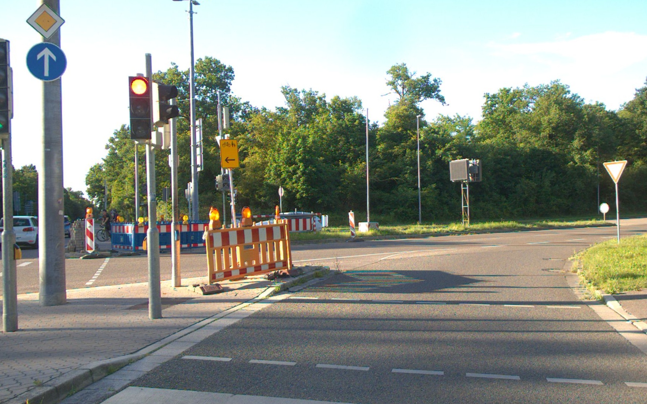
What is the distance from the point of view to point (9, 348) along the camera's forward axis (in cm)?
668

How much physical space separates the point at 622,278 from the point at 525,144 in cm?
6957

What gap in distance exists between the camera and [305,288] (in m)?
11.2

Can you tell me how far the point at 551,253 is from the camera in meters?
19.0

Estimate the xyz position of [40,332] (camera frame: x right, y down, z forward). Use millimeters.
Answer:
(-3463, 1527, 7459)

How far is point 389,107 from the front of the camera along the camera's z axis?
69565mm

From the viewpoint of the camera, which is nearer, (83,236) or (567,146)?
(83,236)

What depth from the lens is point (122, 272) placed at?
605 inches

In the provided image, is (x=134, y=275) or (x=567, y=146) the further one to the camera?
(x=567, y=146)

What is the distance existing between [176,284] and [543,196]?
213 ft

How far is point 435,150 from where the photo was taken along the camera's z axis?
66439 millimetres

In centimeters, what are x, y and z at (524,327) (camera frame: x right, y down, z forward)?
(259, 154, 769)

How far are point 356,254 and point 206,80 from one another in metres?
62.0

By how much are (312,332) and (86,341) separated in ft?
8.59

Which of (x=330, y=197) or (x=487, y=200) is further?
(x=487, y=200)

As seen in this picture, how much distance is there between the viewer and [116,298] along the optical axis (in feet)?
33.9

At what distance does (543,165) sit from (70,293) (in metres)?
71.1

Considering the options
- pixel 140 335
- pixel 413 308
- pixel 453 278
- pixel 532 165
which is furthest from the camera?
pixel 532 165

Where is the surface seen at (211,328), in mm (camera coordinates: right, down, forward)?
(-1407, 1515, 7587)

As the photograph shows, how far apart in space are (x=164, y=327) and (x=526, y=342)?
4.43m

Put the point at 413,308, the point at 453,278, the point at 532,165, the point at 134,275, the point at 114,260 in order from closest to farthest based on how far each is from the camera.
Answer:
the point at 413,308, the point at 453,278, the point at 134,275, the point at 114,260, the point at 532,165

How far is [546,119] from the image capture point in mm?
73015

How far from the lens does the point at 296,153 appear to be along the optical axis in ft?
184
